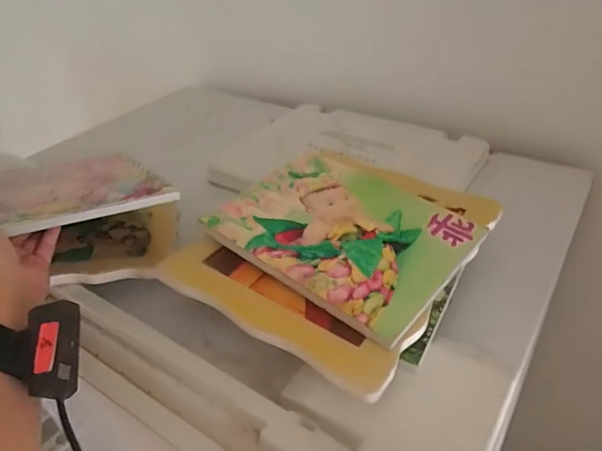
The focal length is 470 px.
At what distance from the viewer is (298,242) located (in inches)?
19.53

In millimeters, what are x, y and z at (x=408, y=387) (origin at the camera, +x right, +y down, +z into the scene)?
(93, 140, 409)

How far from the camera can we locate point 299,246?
0.491m

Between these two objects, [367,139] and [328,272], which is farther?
[367,139]

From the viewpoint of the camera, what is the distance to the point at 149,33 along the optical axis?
200.1 centimetres

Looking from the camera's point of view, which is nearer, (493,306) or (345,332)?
(345,332)

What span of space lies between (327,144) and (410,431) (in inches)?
20.76

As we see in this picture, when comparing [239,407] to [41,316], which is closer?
[41,316]

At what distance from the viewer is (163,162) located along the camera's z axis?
0.802m

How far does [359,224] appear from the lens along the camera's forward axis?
519 millimetres

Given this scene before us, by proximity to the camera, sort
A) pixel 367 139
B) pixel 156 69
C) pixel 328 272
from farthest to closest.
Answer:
pixel 156 69, pixel 367 139, pixel 328 272

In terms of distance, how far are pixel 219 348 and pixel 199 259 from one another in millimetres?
97

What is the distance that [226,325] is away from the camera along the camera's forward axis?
50.2 cm

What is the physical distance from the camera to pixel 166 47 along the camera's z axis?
2.049 metres

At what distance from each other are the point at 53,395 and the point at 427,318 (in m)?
0.319

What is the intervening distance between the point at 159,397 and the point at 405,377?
8.91 inches

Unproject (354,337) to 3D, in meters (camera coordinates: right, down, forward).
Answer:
(0.047, 0.099, 0.418)

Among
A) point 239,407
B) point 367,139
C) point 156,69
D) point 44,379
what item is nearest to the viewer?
point 44,379

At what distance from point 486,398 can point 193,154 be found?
25.46 inches

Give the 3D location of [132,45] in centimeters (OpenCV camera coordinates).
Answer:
(-71.1, -75.8, 199.1)

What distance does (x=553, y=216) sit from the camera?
2.185 ft

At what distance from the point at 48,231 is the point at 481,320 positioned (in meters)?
0.469

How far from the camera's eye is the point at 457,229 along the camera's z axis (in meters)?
0.516
